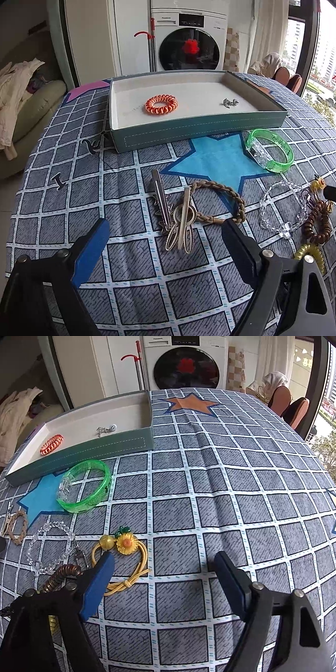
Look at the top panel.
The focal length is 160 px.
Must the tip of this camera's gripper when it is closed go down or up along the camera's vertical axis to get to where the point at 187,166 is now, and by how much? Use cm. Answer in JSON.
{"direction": "up", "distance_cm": 4.4}

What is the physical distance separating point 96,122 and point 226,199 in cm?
22.6

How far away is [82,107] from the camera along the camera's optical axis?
0.292 m

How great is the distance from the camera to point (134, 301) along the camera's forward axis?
0.291 ft

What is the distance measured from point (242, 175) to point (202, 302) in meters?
0.136

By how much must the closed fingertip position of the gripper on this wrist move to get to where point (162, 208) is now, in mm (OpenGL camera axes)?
(-2, 7, -8)

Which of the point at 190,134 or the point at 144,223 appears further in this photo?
the point at 190,134

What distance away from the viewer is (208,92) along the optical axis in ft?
1.009

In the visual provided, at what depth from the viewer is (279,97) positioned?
351 millimetres

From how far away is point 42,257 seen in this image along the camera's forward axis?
0.345 ft

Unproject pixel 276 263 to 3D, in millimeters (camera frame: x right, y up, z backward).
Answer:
(54, -46, -55)

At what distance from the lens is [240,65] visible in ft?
3.922

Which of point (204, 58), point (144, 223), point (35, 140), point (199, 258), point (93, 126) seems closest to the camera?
point (199, 258)

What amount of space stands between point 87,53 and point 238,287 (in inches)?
44.81

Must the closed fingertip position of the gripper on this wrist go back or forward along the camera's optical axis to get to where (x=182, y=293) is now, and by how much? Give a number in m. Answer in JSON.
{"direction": "back", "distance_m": 0.035}

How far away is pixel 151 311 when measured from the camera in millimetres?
83

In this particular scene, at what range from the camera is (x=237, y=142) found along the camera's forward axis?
0.204 metres

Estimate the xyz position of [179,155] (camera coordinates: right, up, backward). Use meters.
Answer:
(0.014, 0.015, -0.187)

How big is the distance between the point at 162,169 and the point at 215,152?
0.070 meters

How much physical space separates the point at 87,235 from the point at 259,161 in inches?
7.69

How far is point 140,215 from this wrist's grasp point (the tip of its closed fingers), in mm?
25

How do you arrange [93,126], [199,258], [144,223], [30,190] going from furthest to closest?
[93,126]
[30,190]
[144,223]
[199,258]

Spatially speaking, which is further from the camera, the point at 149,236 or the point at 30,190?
the point at 30,190

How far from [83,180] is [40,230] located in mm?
81

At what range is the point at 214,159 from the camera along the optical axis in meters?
0.182

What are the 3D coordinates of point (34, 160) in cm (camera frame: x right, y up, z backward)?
(-21.5, 1.6, -19.2)

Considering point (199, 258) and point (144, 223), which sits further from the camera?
point (144, 223)
